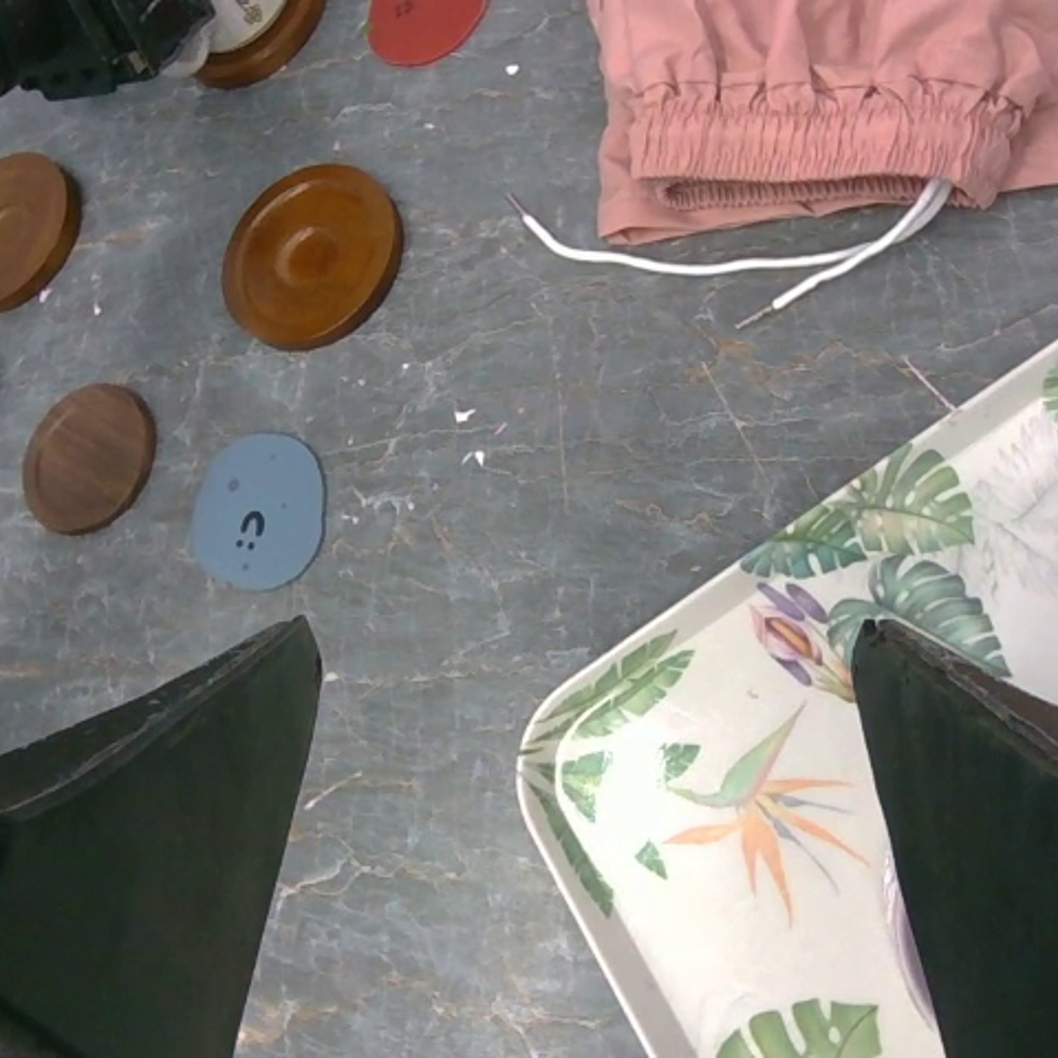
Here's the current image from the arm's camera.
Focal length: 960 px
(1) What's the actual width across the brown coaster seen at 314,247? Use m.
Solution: 0.108 m.
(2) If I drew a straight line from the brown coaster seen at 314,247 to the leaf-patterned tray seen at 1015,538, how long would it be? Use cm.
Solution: 38.7 cm.
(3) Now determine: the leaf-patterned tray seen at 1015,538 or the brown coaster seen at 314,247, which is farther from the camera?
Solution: The brown coaster.
